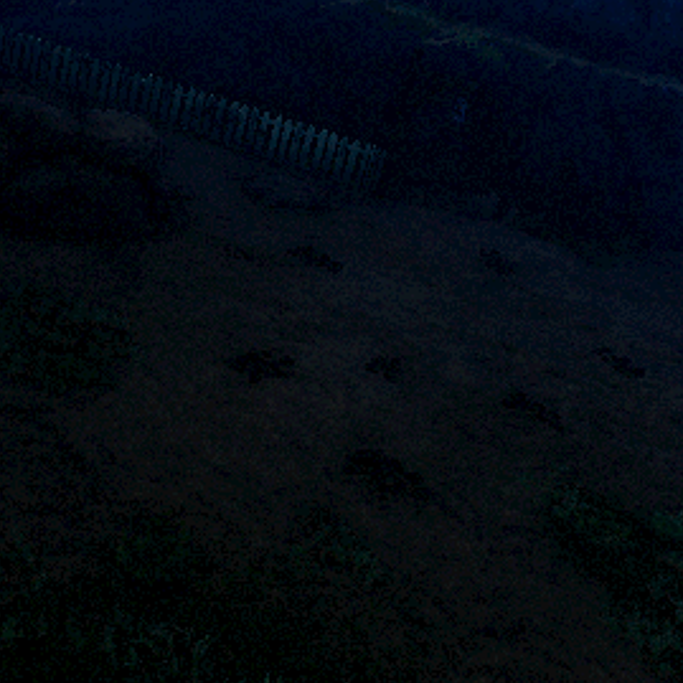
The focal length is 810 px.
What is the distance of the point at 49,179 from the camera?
405 inches

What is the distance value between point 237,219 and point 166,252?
2.38 m

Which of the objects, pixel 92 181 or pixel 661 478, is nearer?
pixel 661 478

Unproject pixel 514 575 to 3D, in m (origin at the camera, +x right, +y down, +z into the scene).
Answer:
(1.37, 1.79, 6.77)

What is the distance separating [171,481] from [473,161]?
42.6ft

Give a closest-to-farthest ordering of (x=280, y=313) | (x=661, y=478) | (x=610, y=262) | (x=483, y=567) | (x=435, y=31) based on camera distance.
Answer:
(x=483, y=567)
(x=661, y=478)
(x=280, y=313)
(x=610, y=262)
(x=435, y=31)

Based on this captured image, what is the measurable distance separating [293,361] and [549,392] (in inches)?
131

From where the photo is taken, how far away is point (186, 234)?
38.7 ft

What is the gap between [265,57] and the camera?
1900 centimetres

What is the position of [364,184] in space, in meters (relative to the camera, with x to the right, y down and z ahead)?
(0.46, -3.30, 16.37)

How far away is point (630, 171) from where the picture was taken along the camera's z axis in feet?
61.7

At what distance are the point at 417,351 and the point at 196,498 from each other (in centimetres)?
426

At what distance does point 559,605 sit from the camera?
6600 mm

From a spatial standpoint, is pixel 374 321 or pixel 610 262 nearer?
pixel 374 321

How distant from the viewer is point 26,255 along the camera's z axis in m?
9.68

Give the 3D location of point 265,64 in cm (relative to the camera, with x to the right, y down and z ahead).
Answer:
(-186, -677, 1894)

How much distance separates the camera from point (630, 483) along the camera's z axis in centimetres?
861

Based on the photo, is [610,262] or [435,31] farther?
[435,31]

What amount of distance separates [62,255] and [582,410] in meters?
6.56

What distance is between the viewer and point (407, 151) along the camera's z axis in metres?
17.7

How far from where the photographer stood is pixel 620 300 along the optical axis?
48.3 feet

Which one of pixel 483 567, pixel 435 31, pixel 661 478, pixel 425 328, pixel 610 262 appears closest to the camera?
pixel 483 567

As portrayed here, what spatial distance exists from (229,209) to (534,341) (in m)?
5.40
